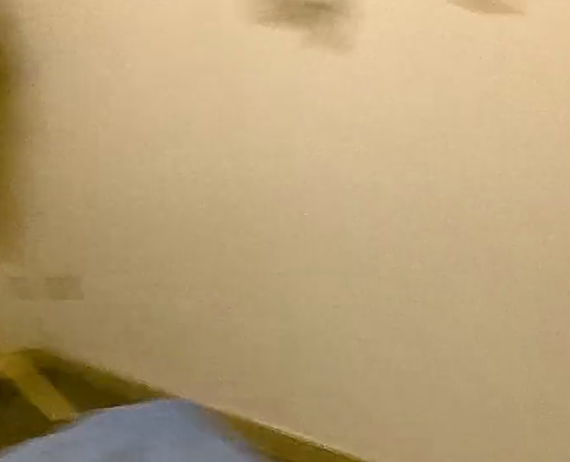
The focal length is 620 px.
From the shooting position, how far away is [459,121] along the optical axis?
1016mm

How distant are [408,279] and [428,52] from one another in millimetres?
420

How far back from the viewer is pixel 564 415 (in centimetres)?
104.4

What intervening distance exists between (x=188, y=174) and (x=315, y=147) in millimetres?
352

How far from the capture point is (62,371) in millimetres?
2035

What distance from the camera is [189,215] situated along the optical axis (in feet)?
4.789

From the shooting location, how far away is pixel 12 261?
6.514 ft

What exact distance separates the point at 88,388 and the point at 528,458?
4.556ft

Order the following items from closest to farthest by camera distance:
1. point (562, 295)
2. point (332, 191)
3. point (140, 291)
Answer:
point (562, 295) → point (332, 191) → point (140, 291)

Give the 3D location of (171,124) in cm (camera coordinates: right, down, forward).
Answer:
(-24.8, -24.4, 140.0)

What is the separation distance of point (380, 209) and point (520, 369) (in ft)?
1.271

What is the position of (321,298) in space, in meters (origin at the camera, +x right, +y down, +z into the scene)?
(0.076, 0.139, 1.311)

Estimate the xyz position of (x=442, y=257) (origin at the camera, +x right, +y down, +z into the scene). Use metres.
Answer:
(0.285, 0.040, 1.114)

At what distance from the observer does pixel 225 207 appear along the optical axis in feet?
4.550

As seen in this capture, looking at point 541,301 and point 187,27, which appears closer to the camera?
point 541,301

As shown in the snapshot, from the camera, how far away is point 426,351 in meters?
1.195

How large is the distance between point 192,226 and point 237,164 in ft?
0.733

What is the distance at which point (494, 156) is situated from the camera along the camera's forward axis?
0.999m

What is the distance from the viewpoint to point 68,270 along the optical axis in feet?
6.035

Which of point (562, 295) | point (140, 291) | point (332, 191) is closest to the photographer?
point (562, 295)

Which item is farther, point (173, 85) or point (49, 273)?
point (49, 273)

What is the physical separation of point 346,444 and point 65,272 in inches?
39.78

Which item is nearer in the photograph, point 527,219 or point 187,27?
point 527,219
